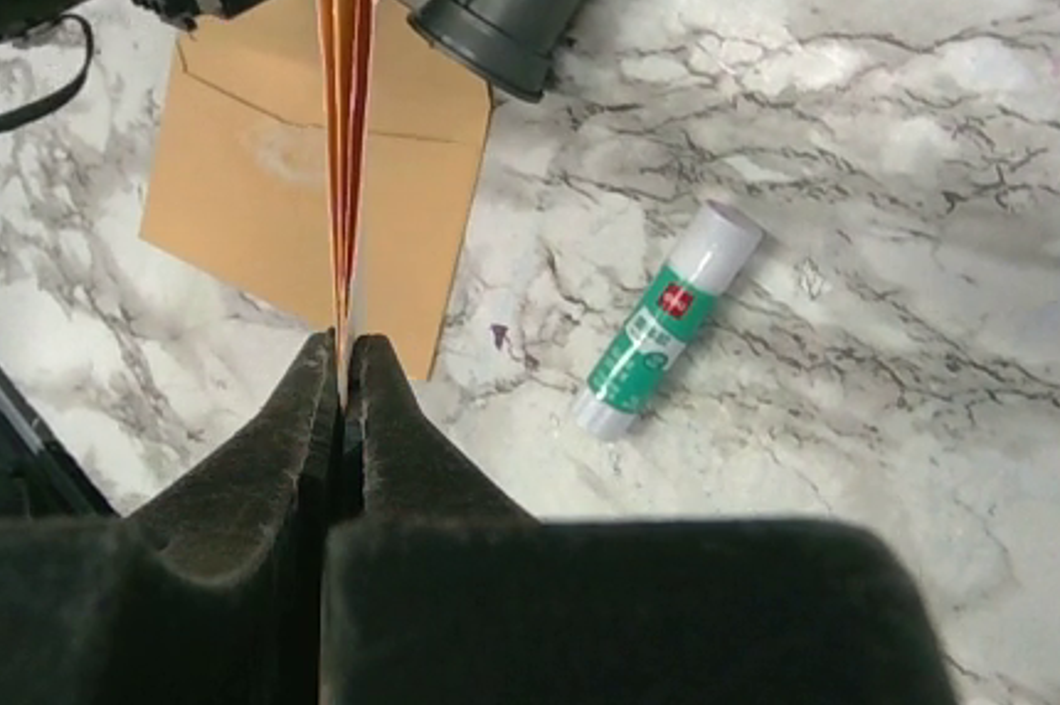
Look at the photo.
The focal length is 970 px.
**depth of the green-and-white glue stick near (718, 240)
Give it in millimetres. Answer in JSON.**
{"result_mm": 283}

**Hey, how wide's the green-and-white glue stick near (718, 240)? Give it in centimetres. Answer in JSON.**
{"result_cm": 1.8}

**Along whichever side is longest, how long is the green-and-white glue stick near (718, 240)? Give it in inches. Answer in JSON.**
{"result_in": 3.3}

